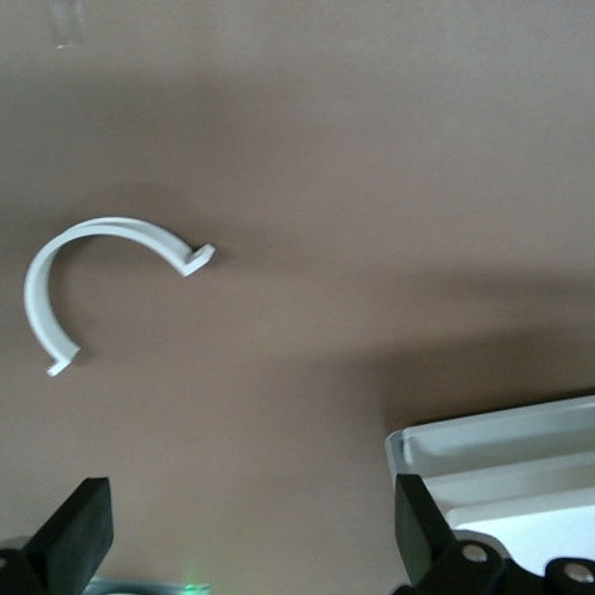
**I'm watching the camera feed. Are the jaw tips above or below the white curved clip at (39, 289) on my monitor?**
Below

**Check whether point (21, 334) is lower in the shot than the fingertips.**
No

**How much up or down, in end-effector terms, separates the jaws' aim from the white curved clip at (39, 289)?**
5.1 cm up

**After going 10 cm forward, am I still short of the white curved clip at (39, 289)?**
Yes

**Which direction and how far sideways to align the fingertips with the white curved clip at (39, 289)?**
20.8 cm to the left

